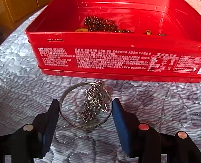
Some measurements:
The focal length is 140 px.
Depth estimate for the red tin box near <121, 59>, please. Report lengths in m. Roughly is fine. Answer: About 0.14 m from the camera.
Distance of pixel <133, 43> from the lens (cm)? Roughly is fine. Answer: Estimated at 13 cm.
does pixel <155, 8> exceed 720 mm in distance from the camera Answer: No
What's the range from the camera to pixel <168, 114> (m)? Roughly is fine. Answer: That's 0.14 m.
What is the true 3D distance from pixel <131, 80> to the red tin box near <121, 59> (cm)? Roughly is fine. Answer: 4 cm or so.
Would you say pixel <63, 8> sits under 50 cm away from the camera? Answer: Yes
